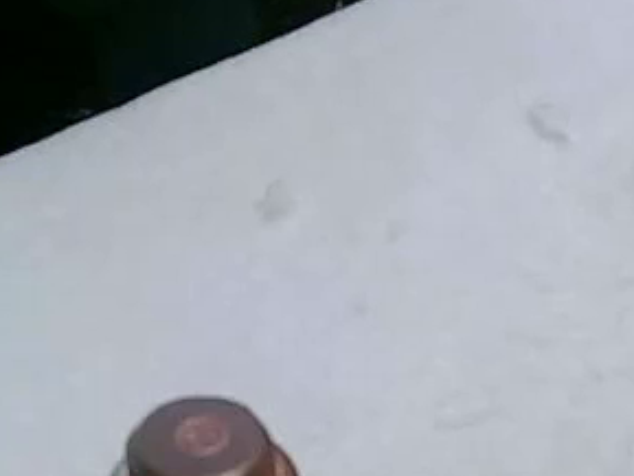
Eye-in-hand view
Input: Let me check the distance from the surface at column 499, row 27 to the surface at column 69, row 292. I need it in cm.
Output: 22.5 centimetres
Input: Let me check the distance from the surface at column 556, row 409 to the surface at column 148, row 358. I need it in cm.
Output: 15.0 centimetres
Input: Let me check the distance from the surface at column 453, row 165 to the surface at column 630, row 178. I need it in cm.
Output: 6.8 centimetres
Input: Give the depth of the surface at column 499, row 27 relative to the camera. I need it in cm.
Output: 46.5 centimetres
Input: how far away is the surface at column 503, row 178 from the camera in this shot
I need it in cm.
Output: 39.9 centimetres
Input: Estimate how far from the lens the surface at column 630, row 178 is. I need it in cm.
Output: 38.6 centimetres
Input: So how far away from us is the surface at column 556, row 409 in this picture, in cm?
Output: 32.2 centimetres
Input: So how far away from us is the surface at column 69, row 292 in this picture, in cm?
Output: 40.4 centimetres
